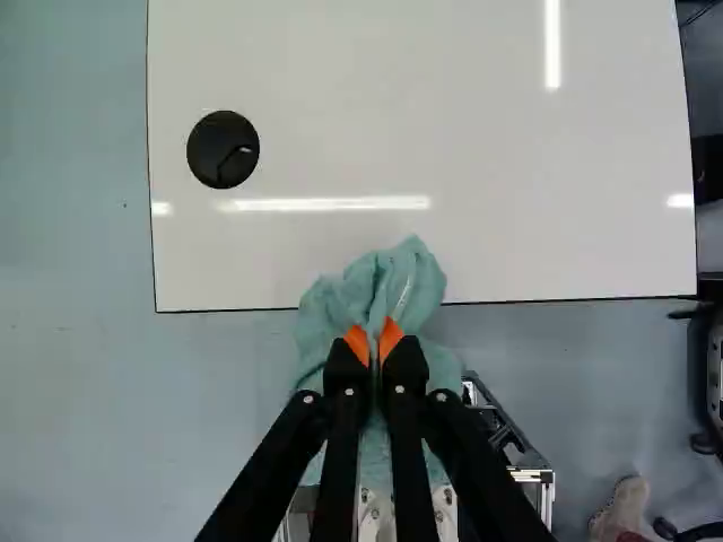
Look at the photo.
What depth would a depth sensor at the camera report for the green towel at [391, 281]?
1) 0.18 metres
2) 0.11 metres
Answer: 1
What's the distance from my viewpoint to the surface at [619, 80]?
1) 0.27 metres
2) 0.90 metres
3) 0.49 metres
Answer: 1
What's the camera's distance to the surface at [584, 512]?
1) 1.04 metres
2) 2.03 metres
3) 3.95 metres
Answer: 1
